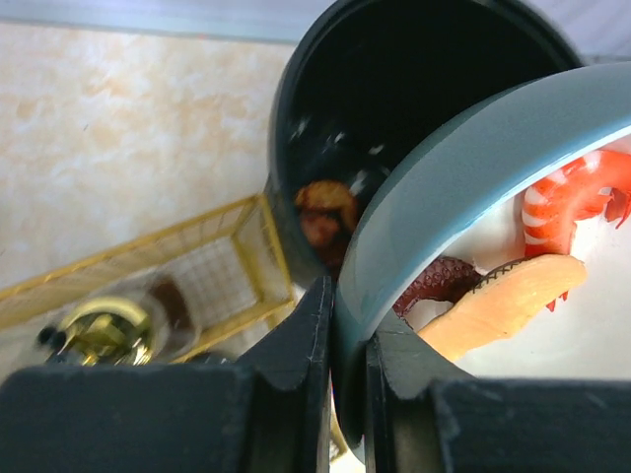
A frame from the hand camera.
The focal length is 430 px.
Compared with the toy shrimp at <577, 197>, the brown scrap at <326, 212> is farther from the lens by thirty-three centimetres.
The distance from the camera to the spot at <92, 197> minus the distance to the dark tentacle at <439, 281> comes out to twenty-eight centimetres.
Between the dark tentacle at <439, 281> and the brown scrap at <326, 212>, the distance is thirty-two centimetres.
A string stretched from the toy shrimp at <577, 197> to the spot at <90, 70> would measure forty-eight centimetres.
The z-distance from the camera to the spot at <141, 186> is forty-six centimetres.
The camera depth at the spot at <188, 315> is forty-five centimetres.
